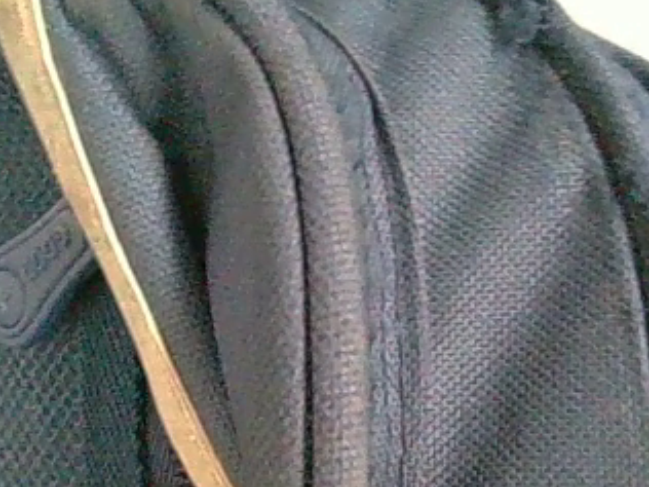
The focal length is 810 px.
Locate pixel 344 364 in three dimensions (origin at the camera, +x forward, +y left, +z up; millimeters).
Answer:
(73, -2, -11)

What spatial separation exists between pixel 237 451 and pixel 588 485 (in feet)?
0.134

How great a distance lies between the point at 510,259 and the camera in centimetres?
9.9

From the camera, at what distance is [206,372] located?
0.289ft

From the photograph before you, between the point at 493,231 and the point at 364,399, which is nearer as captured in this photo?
the point at 364,399

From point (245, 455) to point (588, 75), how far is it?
66 mm

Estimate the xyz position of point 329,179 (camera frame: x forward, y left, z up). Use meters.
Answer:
(0.079, -0.001, 0.006)

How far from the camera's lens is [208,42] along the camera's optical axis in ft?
0.294

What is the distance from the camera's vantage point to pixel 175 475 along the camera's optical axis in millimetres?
93

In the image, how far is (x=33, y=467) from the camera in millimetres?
99

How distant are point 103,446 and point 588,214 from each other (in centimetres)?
6.6

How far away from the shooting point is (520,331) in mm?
97

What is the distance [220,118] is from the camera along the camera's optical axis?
0.289 ft

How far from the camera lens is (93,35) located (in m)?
0.097

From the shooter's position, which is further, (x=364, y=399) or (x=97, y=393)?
(x=97, y=393)

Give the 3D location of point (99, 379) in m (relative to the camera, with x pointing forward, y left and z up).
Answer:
(0.099, 0.028, -0.017)

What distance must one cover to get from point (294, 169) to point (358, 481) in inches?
1.20

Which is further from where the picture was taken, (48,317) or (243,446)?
(48,317)

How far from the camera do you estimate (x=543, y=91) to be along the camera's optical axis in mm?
109

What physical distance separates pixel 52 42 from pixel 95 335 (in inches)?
1.38
